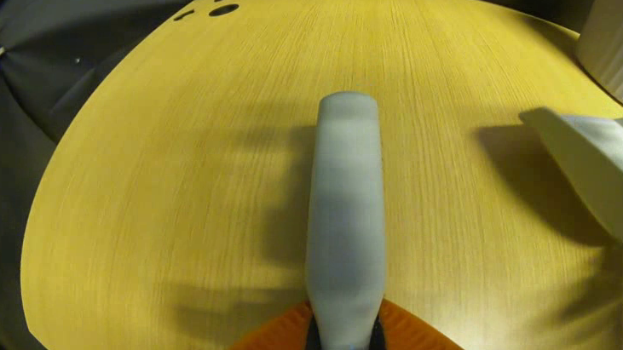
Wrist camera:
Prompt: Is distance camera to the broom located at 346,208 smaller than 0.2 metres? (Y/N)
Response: Y.

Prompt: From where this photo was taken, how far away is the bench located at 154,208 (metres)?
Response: 0.196

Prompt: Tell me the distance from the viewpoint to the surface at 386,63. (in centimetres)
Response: 25.3

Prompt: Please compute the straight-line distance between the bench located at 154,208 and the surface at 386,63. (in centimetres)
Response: 26.7

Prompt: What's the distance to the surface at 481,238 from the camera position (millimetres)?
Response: 154

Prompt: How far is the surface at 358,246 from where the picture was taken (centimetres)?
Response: 11.2

